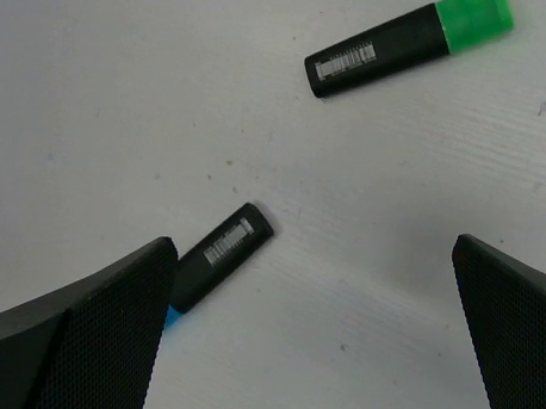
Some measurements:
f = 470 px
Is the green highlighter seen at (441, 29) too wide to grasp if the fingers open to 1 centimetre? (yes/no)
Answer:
yes
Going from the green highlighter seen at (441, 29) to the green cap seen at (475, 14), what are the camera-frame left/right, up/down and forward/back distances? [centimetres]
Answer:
1.5 centimetres right; 0.6 centimetres up; 0.4 centimetres back
